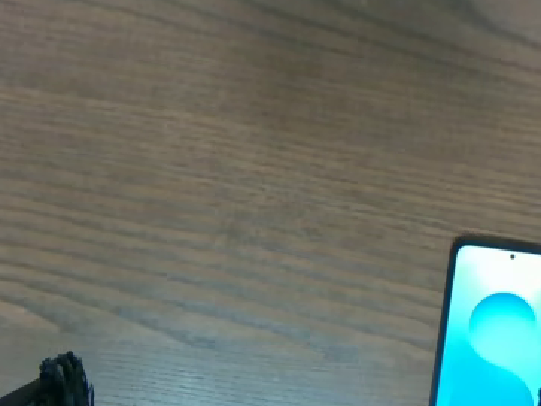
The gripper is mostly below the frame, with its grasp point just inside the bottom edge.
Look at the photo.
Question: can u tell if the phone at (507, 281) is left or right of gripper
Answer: right

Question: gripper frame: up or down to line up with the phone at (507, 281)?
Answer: down

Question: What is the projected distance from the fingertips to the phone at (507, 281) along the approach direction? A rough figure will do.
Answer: 19 cm

